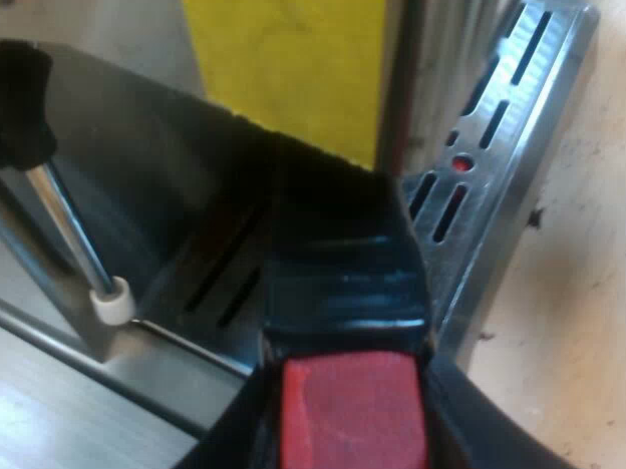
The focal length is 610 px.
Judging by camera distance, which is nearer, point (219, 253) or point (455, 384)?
point (455, 384)

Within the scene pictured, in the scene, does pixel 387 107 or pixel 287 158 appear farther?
pixel 287 158

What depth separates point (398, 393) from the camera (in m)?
0.089

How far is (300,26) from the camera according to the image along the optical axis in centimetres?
6.8

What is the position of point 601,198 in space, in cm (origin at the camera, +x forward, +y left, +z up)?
(35.7, -16.8, 2.1)

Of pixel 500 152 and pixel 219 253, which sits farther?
pixel 500 152

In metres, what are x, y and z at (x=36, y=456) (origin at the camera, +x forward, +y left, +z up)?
(0.225, 0.102, -0.082)

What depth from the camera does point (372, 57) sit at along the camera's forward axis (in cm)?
6.6

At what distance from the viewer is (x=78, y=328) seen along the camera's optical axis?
0.228 meters

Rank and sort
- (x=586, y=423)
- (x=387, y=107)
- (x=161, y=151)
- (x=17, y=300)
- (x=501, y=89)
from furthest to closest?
(x=501, y=89), (x=586, y=423), (x=17, y=300), (x=161, y=151), (x=387, y=107)

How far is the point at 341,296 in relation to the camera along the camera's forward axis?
94 mm

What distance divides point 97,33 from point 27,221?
0.110 m

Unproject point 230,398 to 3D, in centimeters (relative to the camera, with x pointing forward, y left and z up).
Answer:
(9.4, 1.3, -2.5)

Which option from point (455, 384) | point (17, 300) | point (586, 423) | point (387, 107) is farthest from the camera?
point (586, 423)

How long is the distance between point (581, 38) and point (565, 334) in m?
0.168

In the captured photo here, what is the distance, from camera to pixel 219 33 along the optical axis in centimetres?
7.6

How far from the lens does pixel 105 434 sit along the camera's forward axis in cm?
23.0

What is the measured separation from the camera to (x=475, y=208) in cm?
28.2

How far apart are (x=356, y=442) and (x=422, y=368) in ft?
0.068

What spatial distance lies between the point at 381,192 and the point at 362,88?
4.1cm

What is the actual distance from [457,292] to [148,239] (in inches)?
5.11

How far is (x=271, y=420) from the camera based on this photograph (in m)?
0.098
